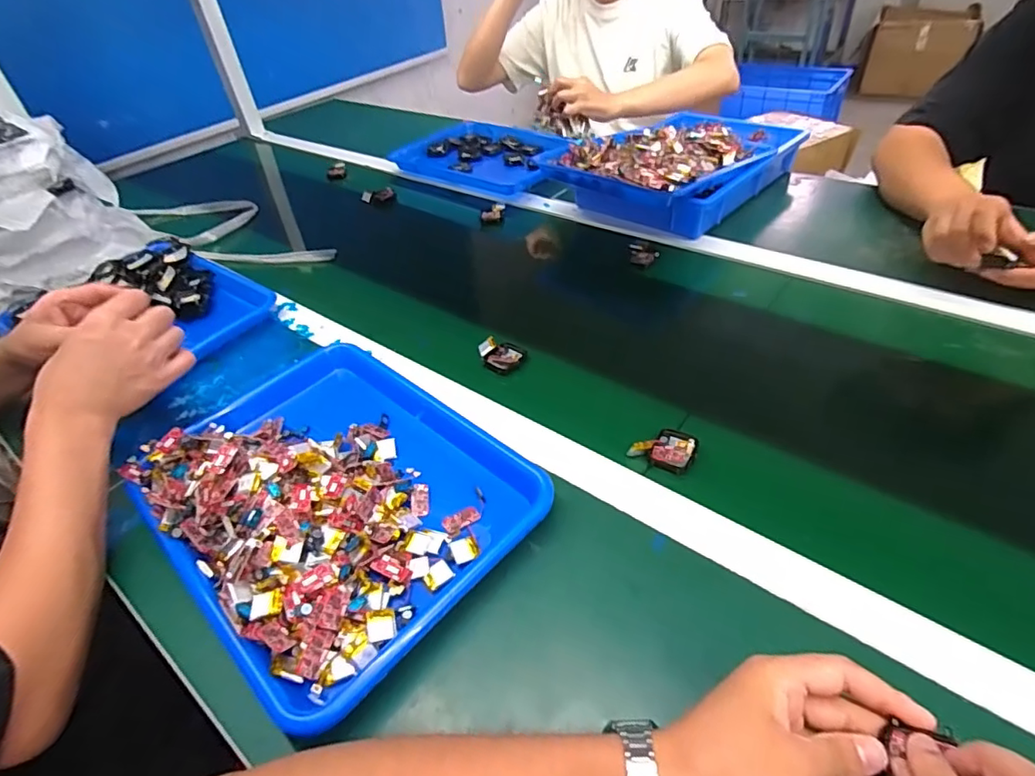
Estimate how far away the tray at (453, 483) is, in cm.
47.7
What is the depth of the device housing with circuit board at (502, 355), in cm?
62.9
